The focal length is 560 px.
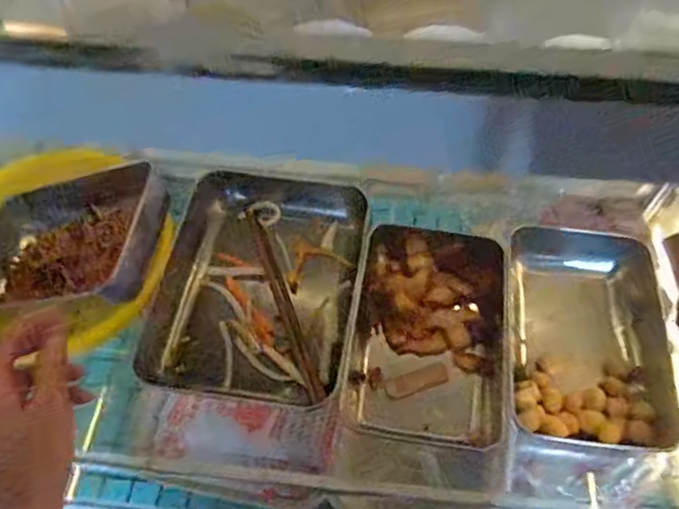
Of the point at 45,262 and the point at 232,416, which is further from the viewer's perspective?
the point at 232,416

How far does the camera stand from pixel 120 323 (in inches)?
21.81

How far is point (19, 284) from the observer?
1.944ft

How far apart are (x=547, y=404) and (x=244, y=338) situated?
0.988 ft

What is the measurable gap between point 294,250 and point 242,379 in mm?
153

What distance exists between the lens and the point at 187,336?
0.582 m

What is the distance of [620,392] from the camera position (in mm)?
529

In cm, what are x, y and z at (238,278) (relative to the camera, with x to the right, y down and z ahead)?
(-10.8, 2.6, 61.0)

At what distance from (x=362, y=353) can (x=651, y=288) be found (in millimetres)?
284

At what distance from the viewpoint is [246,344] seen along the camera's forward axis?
571 millimetres

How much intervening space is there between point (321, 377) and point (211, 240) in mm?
199

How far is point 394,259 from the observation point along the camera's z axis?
604mm

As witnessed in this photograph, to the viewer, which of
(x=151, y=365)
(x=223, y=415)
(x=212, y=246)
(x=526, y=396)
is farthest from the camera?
(x=223, y=415)

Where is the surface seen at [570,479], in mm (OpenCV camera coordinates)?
(295, 286, 707)

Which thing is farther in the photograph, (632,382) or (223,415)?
(223,415)

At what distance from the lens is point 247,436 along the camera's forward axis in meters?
0.780

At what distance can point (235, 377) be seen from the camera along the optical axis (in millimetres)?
553

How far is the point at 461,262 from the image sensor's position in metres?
0.593

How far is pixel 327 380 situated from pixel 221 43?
13.38 inches

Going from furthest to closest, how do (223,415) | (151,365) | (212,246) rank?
(223,415) > (212,246) > (151,365)

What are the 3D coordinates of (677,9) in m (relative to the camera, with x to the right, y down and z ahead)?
(0.547, -0.395, 0.892)

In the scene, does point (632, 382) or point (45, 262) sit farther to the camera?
point (45, 262)

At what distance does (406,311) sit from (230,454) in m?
0.361
